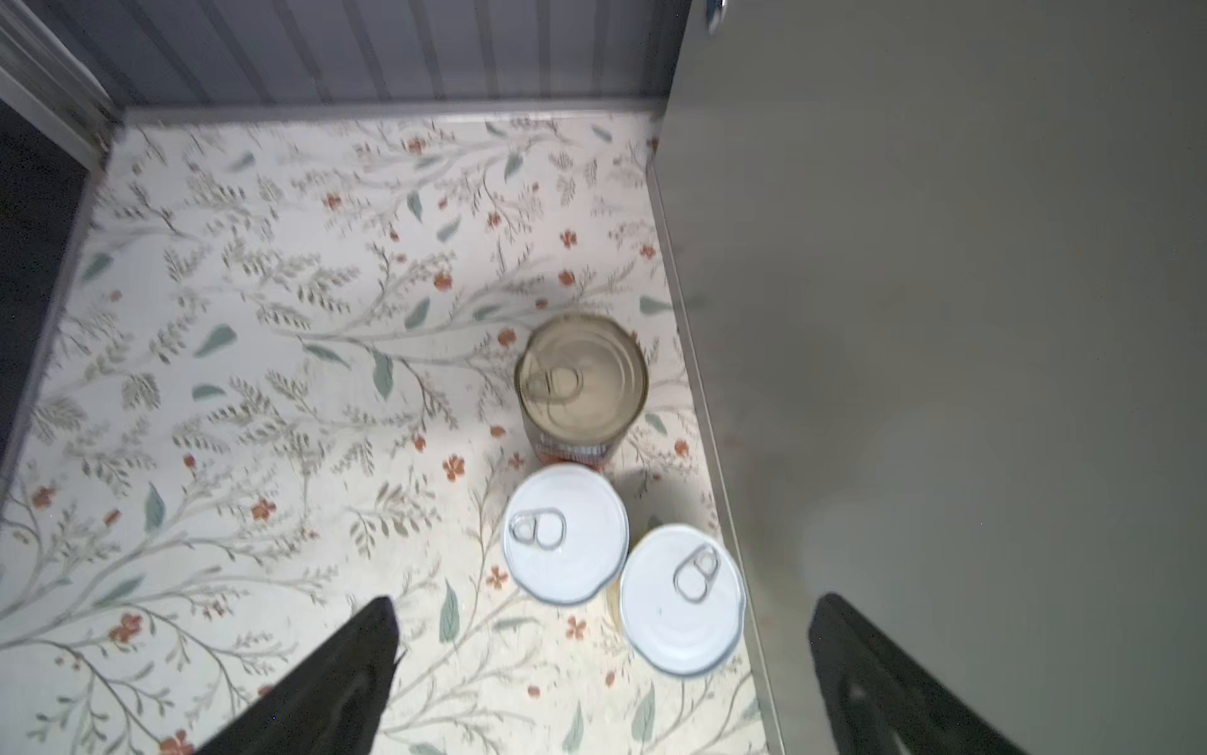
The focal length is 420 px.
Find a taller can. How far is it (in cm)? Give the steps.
Position in the image: (582, 379)
Edges: (519, 357), (639, 414)
Span in pixels = sqrt((639 - 519)^2 + (414 - 357)^2) = 133 px
Actual span: about 7.2 cm
Depth = focal length * actual span / span in pixels = 420 * 7.2 / 133 = 22.7 cm
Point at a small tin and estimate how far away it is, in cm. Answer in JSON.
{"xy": [564, 532], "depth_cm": 24.9}
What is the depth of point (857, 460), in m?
0.188
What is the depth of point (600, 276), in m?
0.382
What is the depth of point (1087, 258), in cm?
10.3
